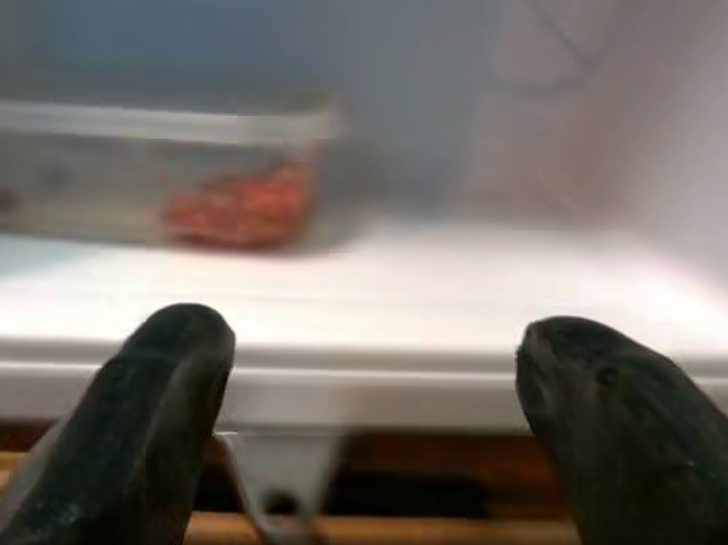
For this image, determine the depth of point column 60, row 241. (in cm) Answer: 26.1 cm or so.
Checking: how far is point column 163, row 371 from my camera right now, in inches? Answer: 2.7 in or so.
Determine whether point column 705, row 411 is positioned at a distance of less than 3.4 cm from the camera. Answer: no
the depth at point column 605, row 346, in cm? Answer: I'd say 8.1 cm.
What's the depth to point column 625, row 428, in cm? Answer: 7.0 cm.
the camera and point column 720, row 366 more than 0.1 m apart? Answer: yes
